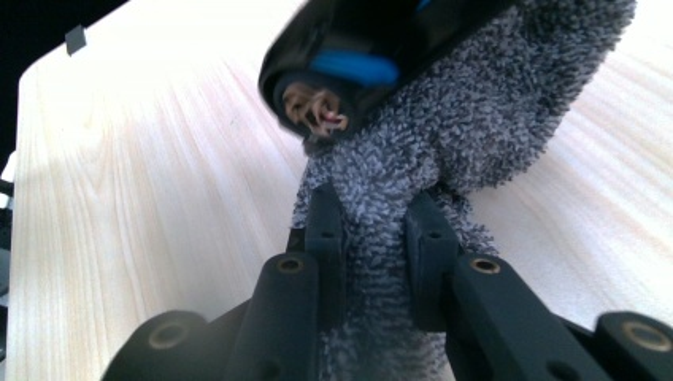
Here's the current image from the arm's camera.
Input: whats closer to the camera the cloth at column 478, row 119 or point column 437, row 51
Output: Point column 437, row 51 is closer.
